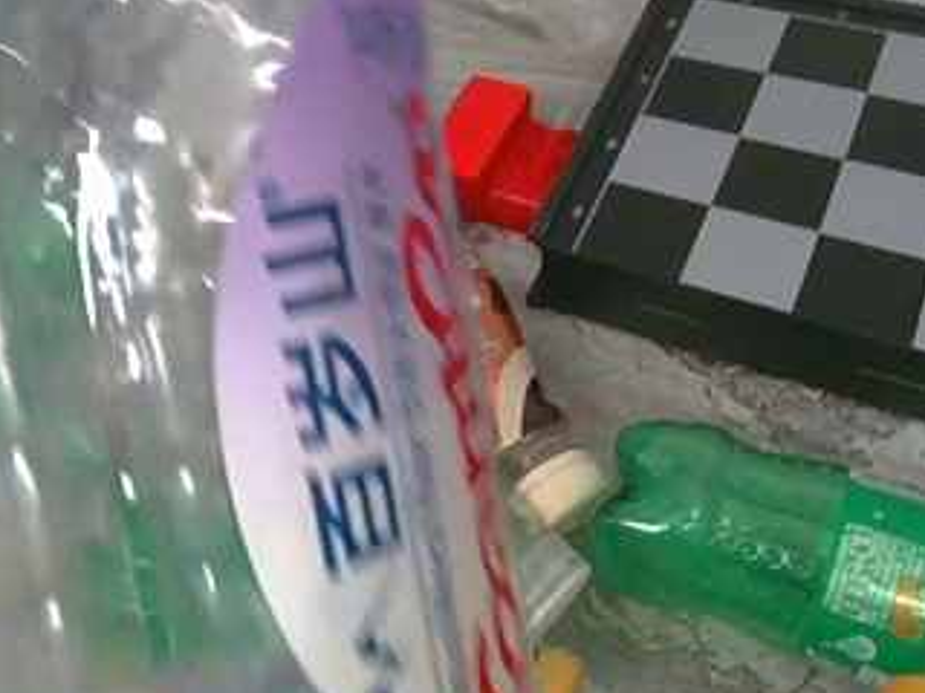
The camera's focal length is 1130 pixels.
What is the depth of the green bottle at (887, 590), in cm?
33.1
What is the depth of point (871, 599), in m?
0.316
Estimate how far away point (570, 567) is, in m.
0.357
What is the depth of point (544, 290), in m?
0.454
